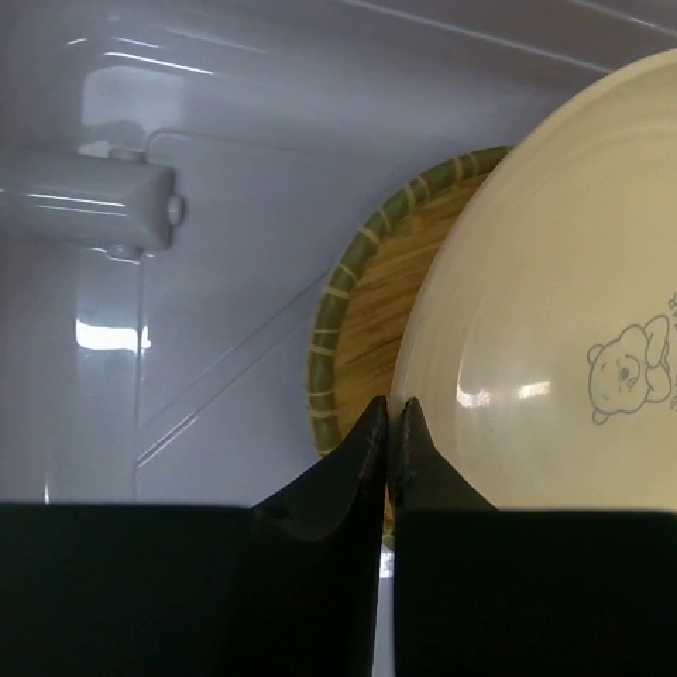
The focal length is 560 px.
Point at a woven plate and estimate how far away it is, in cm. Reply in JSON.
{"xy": [375, 281], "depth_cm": 20.4}
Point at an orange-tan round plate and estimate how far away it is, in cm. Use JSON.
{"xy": [638, 330], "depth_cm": 18.1}
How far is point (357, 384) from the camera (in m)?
0.206
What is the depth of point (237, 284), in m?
0.214
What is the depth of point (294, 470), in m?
0.231
